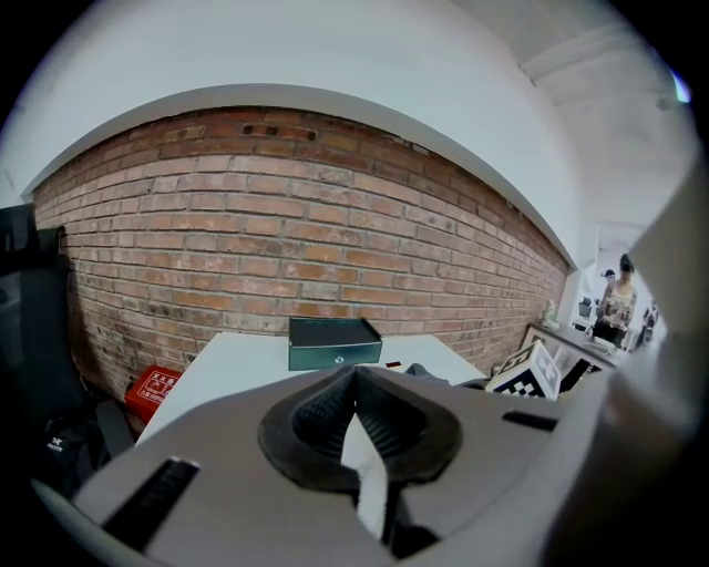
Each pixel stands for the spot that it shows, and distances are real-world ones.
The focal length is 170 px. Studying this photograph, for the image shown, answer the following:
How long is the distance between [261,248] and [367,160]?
41.6 centimetres

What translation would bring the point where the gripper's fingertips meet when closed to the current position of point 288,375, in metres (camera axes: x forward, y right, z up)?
(0.242, -0.165, -0.166)

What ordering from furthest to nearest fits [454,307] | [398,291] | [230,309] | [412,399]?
[454,307] > [398,291] > [230,309] > [412,399]

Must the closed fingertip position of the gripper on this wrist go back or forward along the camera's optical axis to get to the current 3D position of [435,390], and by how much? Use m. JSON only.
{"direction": "back", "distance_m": 0.039}

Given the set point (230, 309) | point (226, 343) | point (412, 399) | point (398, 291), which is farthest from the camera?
point (398, 291)

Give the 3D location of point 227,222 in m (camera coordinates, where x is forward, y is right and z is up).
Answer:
(0.392, -0.361, 0.175)

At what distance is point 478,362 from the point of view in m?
0.853

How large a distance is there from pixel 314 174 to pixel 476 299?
2.823 feet

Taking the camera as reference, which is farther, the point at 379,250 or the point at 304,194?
the point at 379,250

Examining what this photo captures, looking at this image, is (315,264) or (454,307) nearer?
(315,264)

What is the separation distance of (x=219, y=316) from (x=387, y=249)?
58.0 centimetres

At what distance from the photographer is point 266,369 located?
0.355 metres

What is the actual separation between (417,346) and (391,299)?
198 millimetres

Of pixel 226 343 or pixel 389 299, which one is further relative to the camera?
pixel 389 299

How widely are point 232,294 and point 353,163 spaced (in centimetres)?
54.0

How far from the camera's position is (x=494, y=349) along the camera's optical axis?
0.885 meters

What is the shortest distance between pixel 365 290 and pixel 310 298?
6.90 inches

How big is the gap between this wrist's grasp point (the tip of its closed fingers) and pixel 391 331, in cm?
53.2

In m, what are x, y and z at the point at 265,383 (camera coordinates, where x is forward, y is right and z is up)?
(0.312, -0.198, -0.222)

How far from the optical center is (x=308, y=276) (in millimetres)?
488

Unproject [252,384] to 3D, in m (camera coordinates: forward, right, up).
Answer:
(0.298, -0.224, -0.221)

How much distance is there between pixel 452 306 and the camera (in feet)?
2.190

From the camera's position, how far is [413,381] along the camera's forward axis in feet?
0.273

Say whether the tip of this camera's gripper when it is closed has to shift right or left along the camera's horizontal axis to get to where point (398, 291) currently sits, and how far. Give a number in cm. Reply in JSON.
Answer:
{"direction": "right", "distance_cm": 14.5}

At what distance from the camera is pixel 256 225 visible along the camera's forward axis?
417mm

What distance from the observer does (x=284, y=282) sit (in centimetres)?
47.3

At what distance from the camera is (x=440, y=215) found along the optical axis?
556mm
